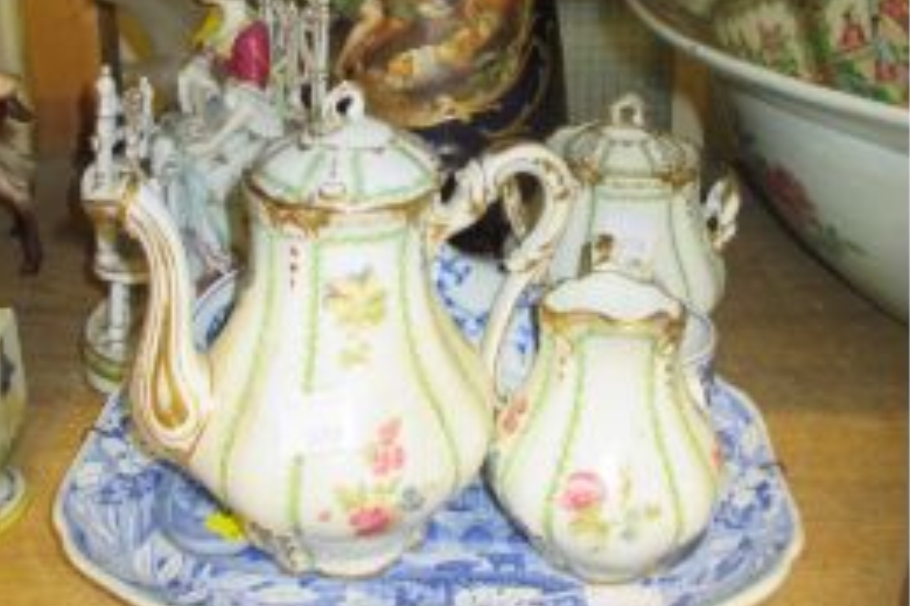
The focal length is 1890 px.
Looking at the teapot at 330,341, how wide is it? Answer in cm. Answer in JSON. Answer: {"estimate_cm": 19.2}
